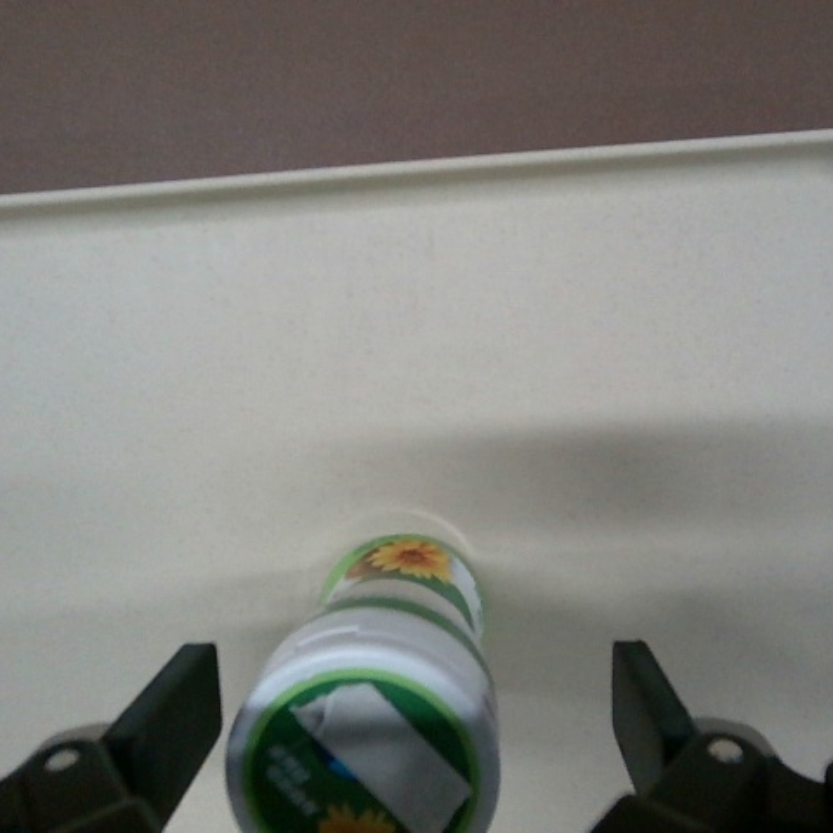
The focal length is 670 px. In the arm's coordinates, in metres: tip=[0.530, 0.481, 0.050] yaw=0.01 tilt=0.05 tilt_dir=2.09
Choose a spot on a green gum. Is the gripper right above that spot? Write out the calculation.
Green gum: pixel (375, 729)
Spot straight below the gripper: (419, 647)
Gap right in the image ~ -0.005 m
Gap up in the image ~ -0.004 m
Image right, in the arm's axes = (cos(yaw), sin(yaw)) = (cos(0.01), sin(0.01)) = (1.000, 0.010)
Image up, in the arm's axes = (-sin(yaw), cos(yaw)) = (-0.010, 1.000)
Move = gap right * image right + gap up * image up = -0.005 * (1.000, 0.010) + (-0.004) * (-0.010, 1.000) = (-0.005, -0.004) m
Target = tip + move = (0.530, 0.481) + (-0.005, -0.004) = (0.525, 0.477) m
Length of the move = sqrt((-0.005)**2 + (-0.004)**2) = 0.006 m
Lined up (within 0.02 m)? 0.006 < 0.02, so yes
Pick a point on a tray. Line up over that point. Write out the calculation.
Tray: pixel (679, 347)
Spot straight below the gripper: (419, 647)
Gap right in the image ~ 0.077 m
Gap up in the image ~ 0.067 m
Image right, in the arm's axes = (cos(yaw), sin(yaw)) = (cos(0.01), sin(0.01)) = (1.000, 0.010)
Image up, in the arm's axes = (-sin(yaw), cos(yaw)) = (-0.010, 1.000)
Move = gap right * image right + gap up * image up = 0.077 * (1.000, 0.010) + 0.067 * (-0.010, 1.000) = (0.076, 0.068) m
Target = tip + move = (0.530, 0.481) + (0.076, 0.068) = (0.606, 0.549) m
Length of the move = sqrt(0.076**2 + 0.068**2) = 0.102 m
Lined up before the move (within 0.02 m)? 0.102 >= 0.02, so no
